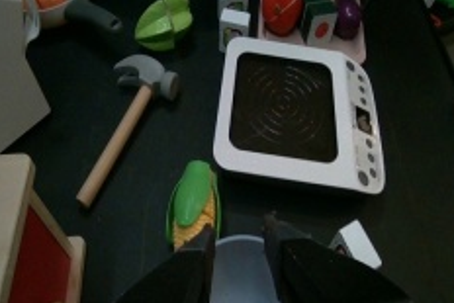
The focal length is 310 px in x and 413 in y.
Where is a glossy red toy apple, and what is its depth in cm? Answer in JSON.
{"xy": [282, 4], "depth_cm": 41.0}
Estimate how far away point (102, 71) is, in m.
0.393
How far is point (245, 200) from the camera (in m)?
0.324
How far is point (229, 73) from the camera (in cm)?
34.7
